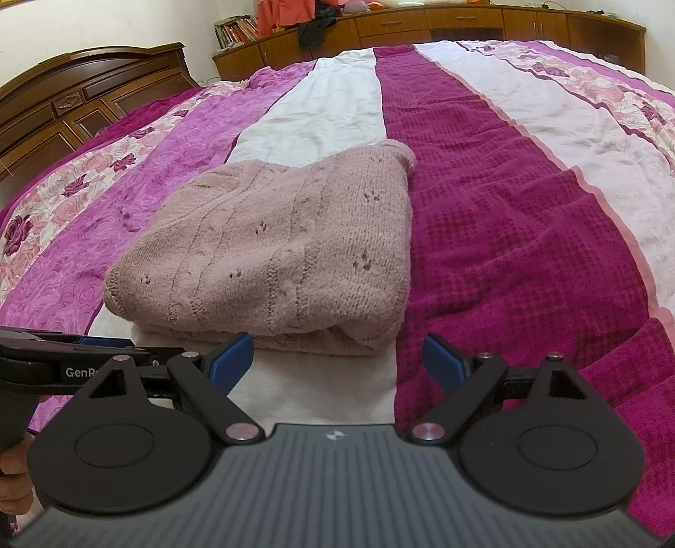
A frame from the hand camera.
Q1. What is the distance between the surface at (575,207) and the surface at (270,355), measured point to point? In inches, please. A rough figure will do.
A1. approx 10 inches

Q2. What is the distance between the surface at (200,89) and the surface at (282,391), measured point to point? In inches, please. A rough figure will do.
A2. approx 68 inches

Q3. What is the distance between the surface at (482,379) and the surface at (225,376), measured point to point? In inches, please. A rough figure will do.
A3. approx 3 inches

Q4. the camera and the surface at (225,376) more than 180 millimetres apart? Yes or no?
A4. no

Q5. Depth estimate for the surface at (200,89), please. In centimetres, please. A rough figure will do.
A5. The camera is 138 centimetres from the surface at (200,89).

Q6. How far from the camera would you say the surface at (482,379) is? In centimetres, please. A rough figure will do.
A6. About 8 centimetres from the camera.

